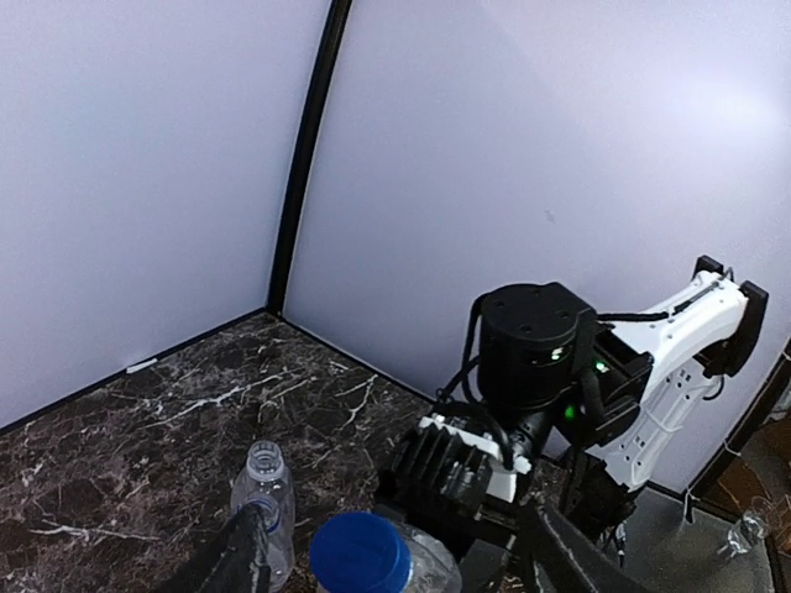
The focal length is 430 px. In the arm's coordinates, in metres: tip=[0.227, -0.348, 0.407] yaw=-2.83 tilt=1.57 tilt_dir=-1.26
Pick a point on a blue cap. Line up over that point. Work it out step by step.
Blue cap: pixel (361, 555)
Spot straight below the gripper: (364, 583)
Error right in the picture ≈ -0.001 m
Error up in the picture ≈ 0.009 m
Picture right, in the arm's axes = (cos(yaw), sin(yaw)) = (cos(-2.83), sin(-2.83)) = (-0.952, -0.307)
Picture up, in the arm's axes = (-sin(yaw), cos(yaw)) = (0.307, -0.952)
Move = error right * picture right + error up * picture up = -0.001 * (-0.952, -0.307) + 0.009 * (0.307, -0.952) = (0.004, -0.008) m
New position = tip + move = (0.227, -0.348) + (0.004, -0.008) = (0.231, -0.356) m
Distance to move = sqrt(0.004^2 + (-0.008)^2) = 0.009 m
Lined up already (within 0.02 m)? 0.009 < 0.02, so yes
